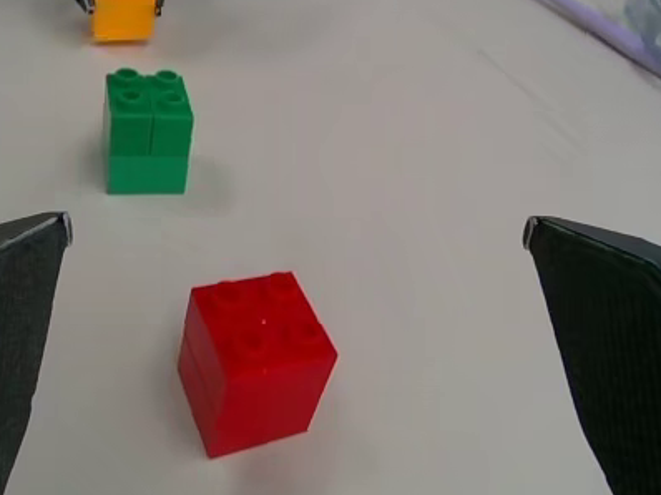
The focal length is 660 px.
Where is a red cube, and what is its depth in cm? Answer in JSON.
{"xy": [258, 356], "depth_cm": 16.2}
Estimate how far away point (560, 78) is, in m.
0.420
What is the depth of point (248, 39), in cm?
37.2
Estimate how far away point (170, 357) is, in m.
0.199
